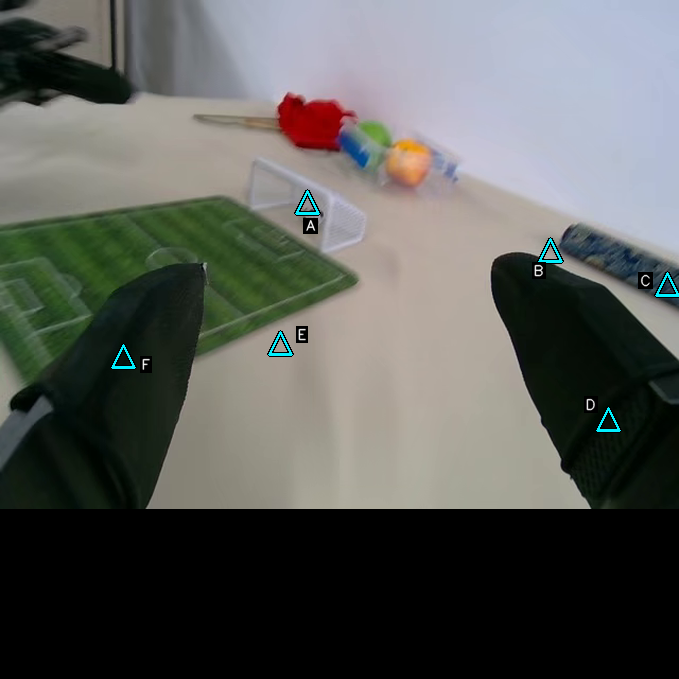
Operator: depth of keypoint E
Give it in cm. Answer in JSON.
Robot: {"answer_cm": 27.3}
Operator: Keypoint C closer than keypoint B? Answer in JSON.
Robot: {"answer": true}
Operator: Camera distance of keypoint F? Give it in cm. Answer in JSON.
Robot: {"answer_cm": 6.1}
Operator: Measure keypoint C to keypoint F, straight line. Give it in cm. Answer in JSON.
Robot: {"answer_cm": 57.7}
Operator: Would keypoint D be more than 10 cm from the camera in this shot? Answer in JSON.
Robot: {"answer": false}
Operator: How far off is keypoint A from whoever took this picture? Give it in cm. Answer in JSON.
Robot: {"answer_cm": 49.1}
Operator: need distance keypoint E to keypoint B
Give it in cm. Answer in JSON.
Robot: {"answer_cm": 42.7}
